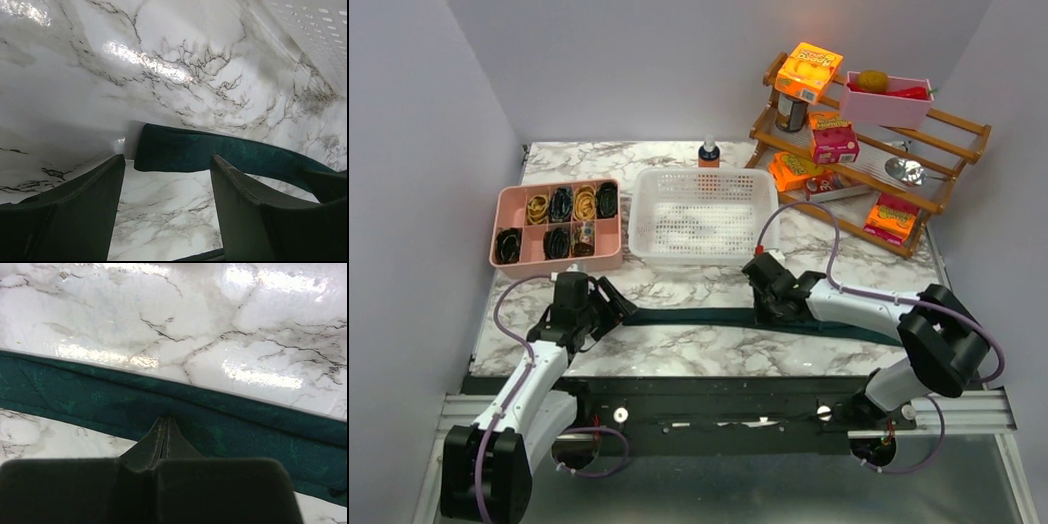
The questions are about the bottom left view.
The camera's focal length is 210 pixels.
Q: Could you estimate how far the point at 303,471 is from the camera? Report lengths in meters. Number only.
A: 0.154
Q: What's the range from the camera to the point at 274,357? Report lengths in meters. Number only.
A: 0.130
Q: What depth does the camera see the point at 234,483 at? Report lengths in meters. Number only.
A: 0.032
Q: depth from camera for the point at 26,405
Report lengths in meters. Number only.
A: 0.161
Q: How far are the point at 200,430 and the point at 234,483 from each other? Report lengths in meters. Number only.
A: 0.121
